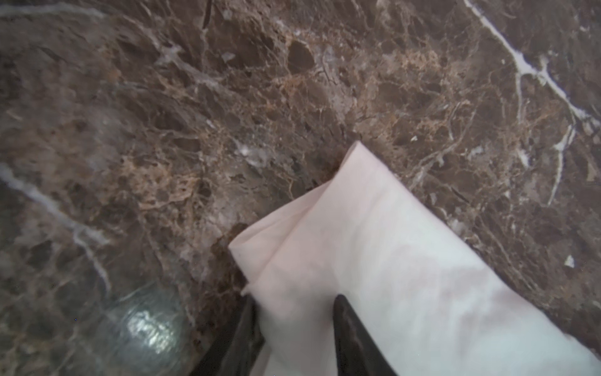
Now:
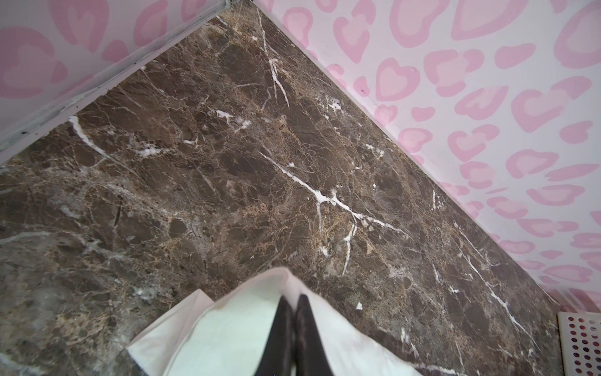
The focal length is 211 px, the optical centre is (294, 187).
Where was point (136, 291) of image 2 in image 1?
[239, 149]
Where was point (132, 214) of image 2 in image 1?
[230, 15]
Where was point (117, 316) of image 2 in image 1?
[211, 182]
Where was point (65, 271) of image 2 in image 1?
[131, 86]
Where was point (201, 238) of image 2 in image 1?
[337, 85]
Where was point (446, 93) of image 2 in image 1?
out of view
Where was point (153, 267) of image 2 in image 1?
[264, 116]
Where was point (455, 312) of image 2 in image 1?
out of view
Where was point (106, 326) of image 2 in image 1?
[196, 193]
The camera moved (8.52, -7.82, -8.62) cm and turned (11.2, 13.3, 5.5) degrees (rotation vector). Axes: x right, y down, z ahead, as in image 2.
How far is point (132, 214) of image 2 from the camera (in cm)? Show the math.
Same point in image 1: (230, 15)
Lens distortion: small, but non-square pixels can throw off triangulation
Depth ≈ 19.3 cm
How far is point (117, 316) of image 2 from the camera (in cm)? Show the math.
Same point in image 1: (211, 182)
Lens distortion: small, but non-square pixels can throw off triangulation
Depth ≈ 17.1 cm
